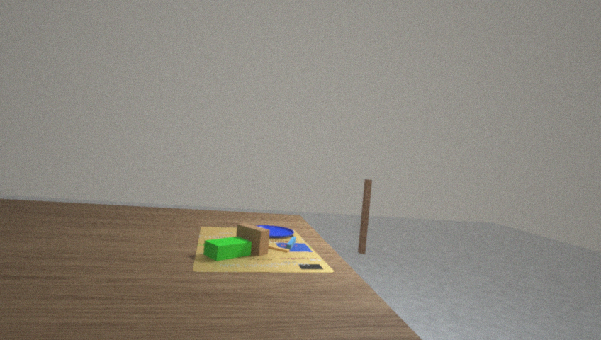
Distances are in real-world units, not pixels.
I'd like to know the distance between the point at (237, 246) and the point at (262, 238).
68 mm
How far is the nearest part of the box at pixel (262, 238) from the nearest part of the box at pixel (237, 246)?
7 mm
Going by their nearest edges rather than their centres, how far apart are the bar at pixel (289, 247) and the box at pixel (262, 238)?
75 mm
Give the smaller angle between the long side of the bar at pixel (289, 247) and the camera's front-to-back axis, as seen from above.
7 deg
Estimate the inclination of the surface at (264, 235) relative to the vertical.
0 deg
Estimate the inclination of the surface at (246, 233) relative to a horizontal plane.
90 deg
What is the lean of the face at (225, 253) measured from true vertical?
0 deg
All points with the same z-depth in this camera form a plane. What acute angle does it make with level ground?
88 deg
